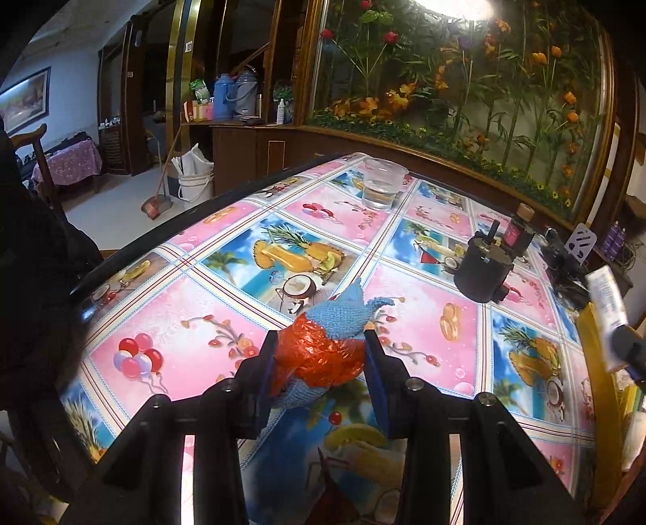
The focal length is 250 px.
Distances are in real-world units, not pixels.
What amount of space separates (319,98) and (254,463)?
1651 millimetres

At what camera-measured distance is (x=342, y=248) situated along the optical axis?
0.296 metres

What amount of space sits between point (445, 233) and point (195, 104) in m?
2.004

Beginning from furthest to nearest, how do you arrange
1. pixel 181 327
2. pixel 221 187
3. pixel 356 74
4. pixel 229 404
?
pixel 221 187
pixel 356 74
pixel 181 327
pixel 229 404

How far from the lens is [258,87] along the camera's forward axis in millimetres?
1285

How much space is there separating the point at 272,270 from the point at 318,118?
4.662 ft

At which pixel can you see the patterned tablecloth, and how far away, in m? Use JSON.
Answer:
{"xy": [194, 314], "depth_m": 0.188}

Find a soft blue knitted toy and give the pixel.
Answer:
(342, 318)

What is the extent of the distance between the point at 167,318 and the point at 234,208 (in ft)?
0.628

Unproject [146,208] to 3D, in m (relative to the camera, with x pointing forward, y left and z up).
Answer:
(1.771, 1.567, 0.563)

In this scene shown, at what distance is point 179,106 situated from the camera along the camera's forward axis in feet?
4.902

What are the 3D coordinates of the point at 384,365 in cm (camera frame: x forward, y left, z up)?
(8.8, -2.4, -3.6)

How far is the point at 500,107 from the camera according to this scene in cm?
83.2

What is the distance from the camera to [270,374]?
0.303 ft

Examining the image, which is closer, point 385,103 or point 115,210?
point 385,103

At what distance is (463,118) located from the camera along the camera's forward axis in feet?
3.195

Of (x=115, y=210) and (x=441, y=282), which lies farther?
(x=115, y=210)

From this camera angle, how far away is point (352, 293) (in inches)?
5.13

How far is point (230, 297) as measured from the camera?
0.210 m
